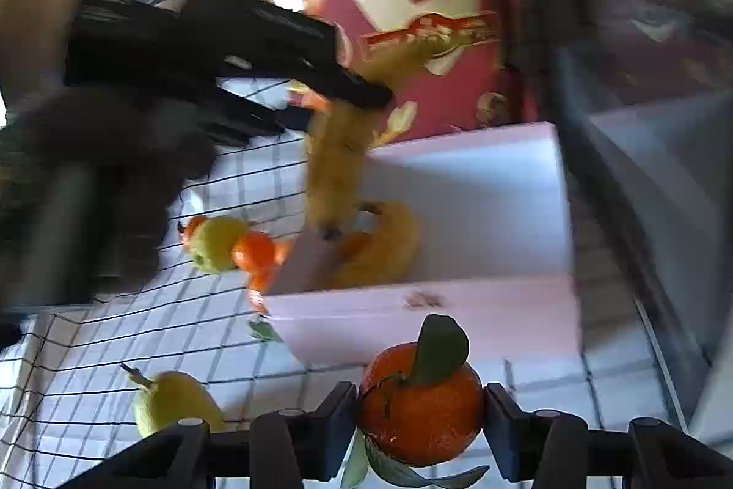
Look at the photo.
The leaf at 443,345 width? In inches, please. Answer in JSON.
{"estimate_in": 0.5}

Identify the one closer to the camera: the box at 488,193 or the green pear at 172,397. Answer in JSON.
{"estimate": "green pear"}

